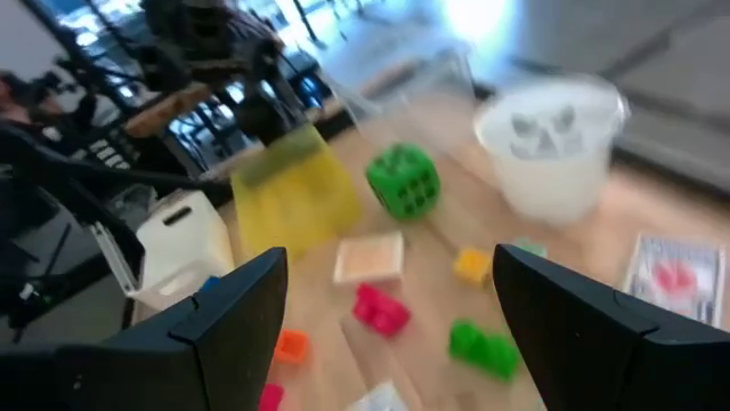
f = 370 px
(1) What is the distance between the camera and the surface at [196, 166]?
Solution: Somewhere near 1.80 meters.
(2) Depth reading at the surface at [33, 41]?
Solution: It's 1.53 meters away.
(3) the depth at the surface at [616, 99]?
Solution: It's roughly 0.39 meters from the lens.
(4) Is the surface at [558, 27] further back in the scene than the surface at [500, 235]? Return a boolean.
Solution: True
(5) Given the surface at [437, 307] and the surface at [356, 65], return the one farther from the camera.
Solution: The surface at [356, 65] lies farther out.
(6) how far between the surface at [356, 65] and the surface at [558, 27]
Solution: Approximately 1.61 meters.
